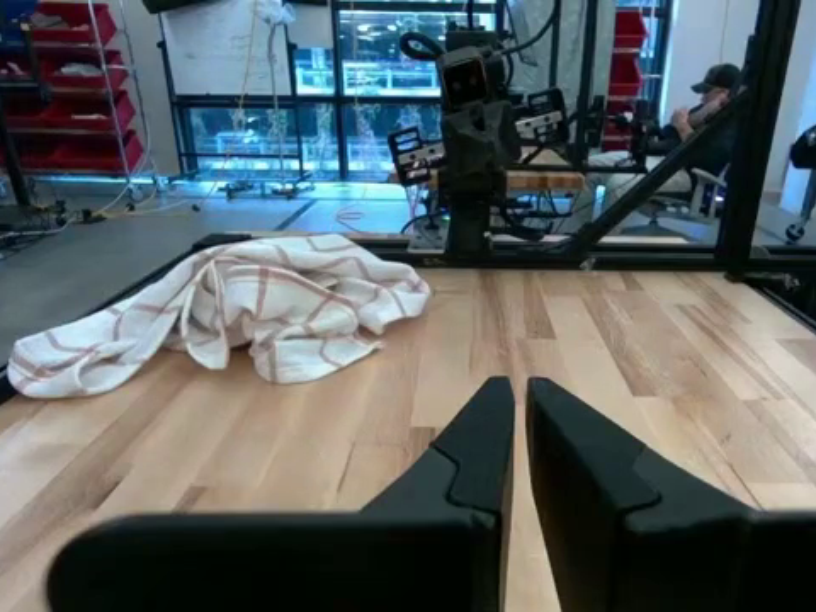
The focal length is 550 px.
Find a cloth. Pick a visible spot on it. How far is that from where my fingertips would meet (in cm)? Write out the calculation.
Where the fingertips would meet: at (524, 407), depth ≈ 11.0 cm
Cloth: at (274, 294), depth ≈ 50.0 cm
Forward = object depth − fingertip depth = 50.0 − 11.0 = 39.0 cm
Right of the fingertips ≈ -19.1 cm
Down from the fingertips ≈ -3.4 cm
Total distance = √(forward² + right² + down²) = √(39.0² + (-19.1)² + (-3.4)²) = 43.6 cm
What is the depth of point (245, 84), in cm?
405.9
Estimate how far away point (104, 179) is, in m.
4.33
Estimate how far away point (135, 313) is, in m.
0.53
